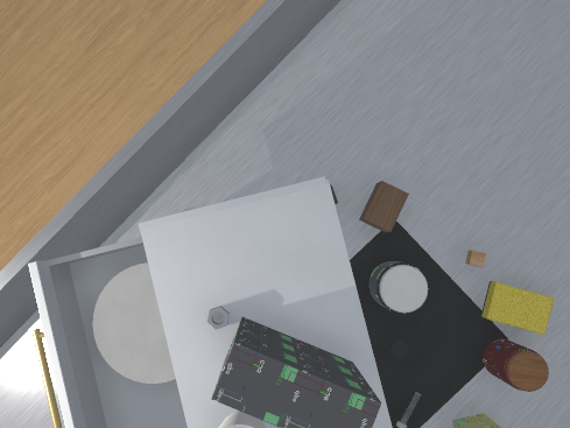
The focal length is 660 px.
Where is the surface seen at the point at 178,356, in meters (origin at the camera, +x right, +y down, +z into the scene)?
(-0.137, 0.184, 0.849)

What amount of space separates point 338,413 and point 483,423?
64.8 centimetres

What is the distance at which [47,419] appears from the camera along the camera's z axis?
48.08 inches

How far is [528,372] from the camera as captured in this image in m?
1.117

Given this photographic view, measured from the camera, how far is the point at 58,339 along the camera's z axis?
0.874 metres

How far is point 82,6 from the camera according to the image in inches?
79.04

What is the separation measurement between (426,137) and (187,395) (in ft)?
2.246

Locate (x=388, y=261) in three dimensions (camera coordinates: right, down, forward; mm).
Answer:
(191, 88, 1230)

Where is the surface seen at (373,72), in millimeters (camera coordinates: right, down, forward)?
(168, -268, 1263)

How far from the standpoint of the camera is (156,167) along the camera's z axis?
116.6cm

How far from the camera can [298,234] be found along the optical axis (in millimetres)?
860

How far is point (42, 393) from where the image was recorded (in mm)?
1223

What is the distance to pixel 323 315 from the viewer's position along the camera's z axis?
0.857 meters

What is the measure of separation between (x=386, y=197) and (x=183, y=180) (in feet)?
1.243

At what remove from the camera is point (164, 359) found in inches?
37.90
